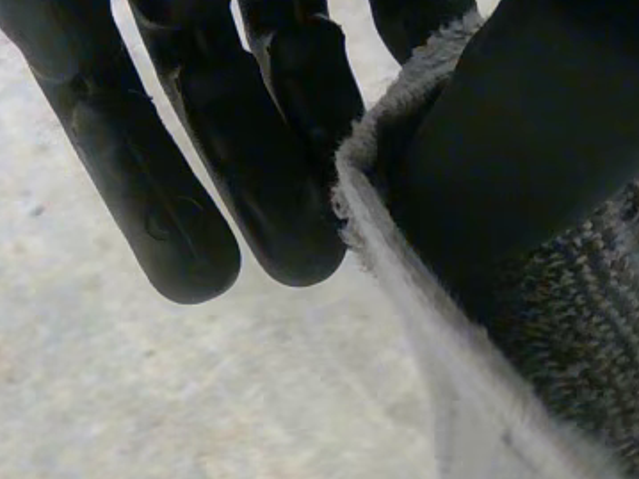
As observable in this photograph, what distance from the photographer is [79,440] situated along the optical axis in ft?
2.09

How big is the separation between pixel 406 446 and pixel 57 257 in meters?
0.38

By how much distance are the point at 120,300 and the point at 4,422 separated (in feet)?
0.48

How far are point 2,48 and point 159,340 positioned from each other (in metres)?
0.31

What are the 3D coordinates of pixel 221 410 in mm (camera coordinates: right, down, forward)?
(-93, 164, 668)

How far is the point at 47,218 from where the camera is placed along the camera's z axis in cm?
67.3

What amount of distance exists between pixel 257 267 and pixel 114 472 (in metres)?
0.23

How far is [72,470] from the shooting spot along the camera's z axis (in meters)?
0.63

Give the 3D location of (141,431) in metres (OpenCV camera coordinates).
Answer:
(-0.164, 0.179, 0.650)

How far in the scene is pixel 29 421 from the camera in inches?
24.95

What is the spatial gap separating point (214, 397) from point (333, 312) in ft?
0.47

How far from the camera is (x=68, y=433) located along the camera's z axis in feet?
2.09

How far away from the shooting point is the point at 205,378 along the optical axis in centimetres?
67.1

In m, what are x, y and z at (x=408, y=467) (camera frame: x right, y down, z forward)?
(0.090, 0.232, 0.691)

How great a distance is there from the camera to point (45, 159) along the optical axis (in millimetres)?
684

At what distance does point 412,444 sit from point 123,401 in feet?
0.93

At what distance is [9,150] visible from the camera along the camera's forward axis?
2.230 feet

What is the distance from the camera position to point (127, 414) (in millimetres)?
651
